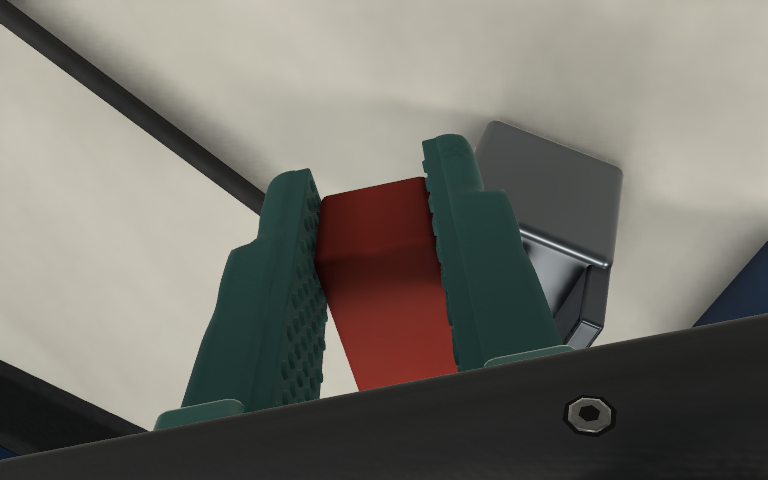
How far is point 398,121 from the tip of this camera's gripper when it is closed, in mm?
377

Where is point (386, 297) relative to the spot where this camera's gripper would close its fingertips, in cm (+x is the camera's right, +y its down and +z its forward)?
(0.3, 2.4, -2.1)

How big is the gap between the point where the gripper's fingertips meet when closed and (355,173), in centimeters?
41.8

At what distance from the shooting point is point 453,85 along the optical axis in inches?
19.01

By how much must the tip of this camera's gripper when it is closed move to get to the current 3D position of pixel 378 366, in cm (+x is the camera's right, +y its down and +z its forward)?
(0.1, 4.1, -1.0)

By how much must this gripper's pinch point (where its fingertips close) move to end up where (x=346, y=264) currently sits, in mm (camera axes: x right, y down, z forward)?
(-5, 17, -26)

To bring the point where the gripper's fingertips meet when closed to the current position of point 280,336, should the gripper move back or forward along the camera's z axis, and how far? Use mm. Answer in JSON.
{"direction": "back", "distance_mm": 53}

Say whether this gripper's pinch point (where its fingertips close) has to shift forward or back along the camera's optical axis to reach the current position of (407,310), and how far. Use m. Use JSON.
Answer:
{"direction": "back", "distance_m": 0.019}

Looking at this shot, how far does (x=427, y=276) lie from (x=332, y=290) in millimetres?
20

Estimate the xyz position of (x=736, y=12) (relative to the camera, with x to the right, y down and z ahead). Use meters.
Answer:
(0.218, -0.140, 0.389)

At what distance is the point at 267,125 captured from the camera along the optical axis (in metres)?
0.569

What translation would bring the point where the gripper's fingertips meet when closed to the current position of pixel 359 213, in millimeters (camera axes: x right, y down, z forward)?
(-3, 6, -14)

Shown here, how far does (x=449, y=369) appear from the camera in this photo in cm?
14.4

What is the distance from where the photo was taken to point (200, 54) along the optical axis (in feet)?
1.795

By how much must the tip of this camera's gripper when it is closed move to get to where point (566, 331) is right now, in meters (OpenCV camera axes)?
(0.111, 0.067, 0.223)

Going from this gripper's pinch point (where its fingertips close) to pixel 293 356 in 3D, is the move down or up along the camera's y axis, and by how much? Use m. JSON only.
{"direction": "down", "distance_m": 0.031}

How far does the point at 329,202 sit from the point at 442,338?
0.131 feet

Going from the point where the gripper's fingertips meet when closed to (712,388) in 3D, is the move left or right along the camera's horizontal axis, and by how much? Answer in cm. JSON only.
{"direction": "right", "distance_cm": 3.2}

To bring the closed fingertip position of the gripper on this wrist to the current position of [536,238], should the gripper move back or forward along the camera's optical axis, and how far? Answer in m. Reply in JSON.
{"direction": "forward", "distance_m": 0.243}

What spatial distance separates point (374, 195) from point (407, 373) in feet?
0.136
